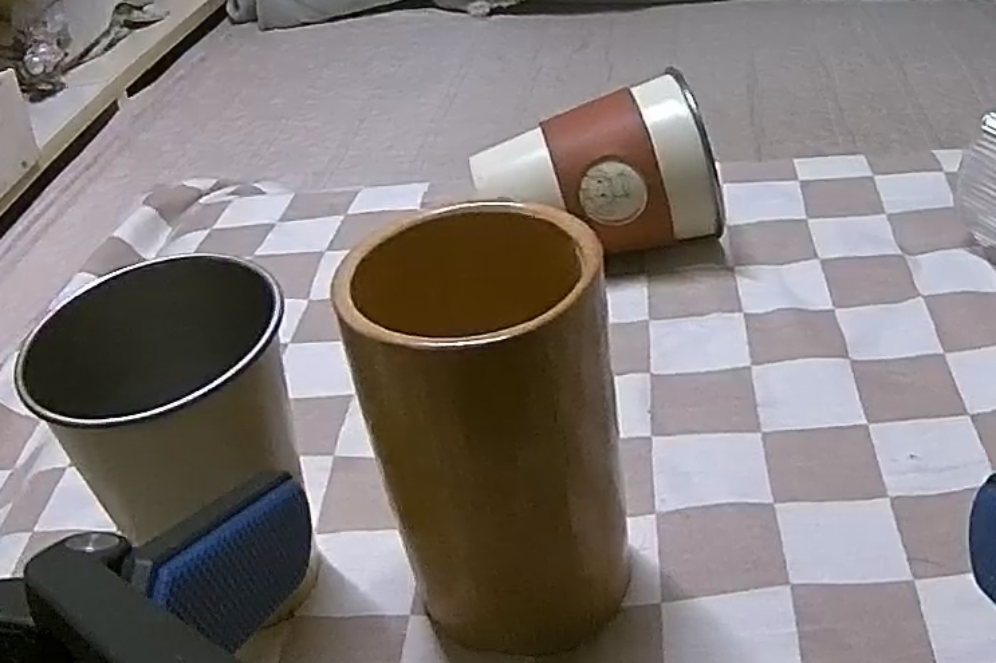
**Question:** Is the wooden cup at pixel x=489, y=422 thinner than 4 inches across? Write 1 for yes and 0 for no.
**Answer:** 1

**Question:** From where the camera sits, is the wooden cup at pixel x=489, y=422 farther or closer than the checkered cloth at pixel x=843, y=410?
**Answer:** closer

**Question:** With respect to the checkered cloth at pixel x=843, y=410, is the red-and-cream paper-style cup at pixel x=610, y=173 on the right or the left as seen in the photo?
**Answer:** left

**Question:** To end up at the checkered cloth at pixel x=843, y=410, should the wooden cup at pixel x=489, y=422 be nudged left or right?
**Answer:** right

